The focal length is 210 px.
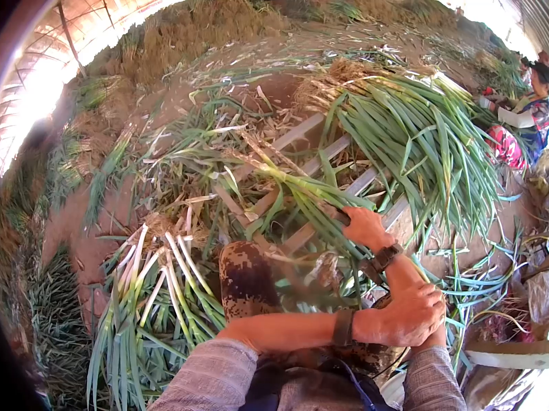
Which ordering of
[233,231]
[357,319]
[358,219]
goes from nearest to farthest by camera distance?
[357,319]
[358,219]
[233,231]

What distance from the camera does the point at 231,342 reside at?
10.10 inches

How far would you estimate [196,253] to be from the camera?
3.242ft

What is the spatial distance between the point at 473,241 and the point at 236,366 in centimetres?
124.0

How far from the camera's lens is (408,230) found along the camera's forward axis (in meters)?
0.906

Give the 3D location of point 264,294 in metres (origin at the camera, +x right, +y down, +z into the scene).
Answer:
(-0.028, 0.219, 0.488)

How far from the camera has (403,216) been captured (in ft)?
3.065

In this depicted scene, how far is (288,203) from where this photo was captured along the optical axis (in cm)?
95.5

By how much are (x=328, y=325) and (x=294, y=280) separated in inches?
13.04

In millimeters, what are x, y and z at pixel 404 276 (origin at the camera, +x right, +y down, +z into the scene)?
(244, 136, 328)

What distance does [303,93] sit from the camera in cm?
93.1

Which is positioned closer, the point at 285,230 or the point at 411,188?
the point at 411,188

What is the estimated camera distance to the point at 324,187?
0.649m

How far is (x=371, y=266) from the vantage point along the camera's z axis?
1.295ft

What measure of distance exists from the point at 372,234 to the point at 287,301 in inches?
23.34

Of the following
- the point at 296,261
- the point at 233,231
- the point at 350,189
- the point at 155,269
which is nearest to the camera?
the point at 296,261

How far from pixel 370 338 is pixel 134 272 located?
0.868 meters

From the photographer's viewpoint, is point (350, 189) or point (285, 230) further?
point (285, 230)

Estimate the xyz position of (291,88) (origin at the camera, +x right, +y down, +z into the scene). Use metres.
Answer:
(0.110, -0.920, 1.470)

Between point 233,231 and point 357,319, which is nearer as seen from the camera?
point 357,319

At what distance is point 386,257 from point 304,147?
945mm

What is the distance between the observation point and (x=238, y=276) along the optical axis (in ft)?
1.474

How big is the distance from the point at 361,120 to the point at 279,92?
95.3 cm
